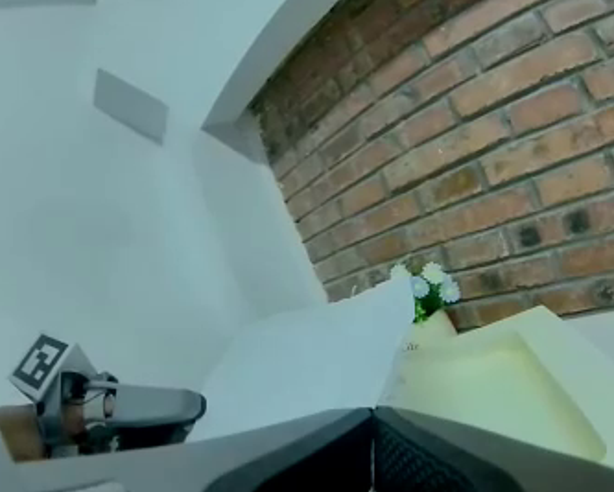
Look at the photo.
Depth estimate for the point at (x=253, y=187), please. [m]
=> approximately 0.718 m
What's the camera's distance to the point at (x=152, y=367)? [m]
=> approximately 0.523 m
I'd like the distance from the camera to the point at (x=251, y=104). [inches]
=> approximately 29.6 in
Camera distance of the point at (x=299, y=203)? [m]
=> approximately 0.706 m
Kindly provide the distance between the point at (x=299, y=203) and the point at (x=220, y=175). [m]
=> approximately 0.203 m
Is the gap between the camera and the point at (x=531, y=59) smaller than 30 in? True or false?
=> true
